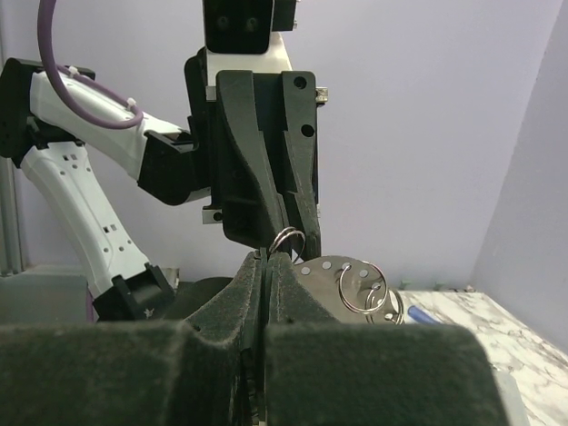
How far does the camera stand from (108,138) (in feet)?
1.204

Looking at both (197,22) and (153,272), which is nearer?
(153,272)

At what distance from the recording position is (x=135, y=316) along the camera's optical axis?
40.8 centimetres

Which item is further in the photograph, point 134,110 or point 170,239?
point 170,239

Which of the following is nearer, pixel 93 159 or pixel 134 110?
pixel 134 110

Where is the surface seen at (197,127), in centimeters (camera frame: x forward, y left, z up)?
(30.7, 7.4, 7.3)

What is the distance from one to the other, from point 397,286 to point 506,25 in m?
0.623

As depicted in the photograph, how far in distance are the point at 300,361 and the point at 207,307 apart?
0.062 m

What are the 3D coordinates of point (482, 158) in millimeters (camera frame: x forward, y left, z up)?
(823, -463, 127)

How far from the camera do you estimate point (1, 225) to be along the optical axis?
2.079ft

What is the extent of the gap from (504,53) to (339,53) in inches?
14.65

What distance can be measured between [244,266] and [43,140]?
1.376 feet

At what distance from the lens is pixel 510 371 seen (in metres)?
0.601

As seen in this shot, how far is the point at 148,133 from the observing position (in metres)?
0.338

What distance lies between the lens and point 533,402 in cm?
54.0

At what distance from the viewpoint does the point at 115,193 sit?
2.251ft

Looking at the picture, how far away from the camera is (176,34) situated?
62.7cm

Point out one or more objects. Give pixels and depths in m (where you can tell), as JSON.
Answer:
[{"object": "perforated metal plate", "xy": [330, 272], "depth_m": 0.162}, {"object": "keyring", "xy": [288, 240]}]
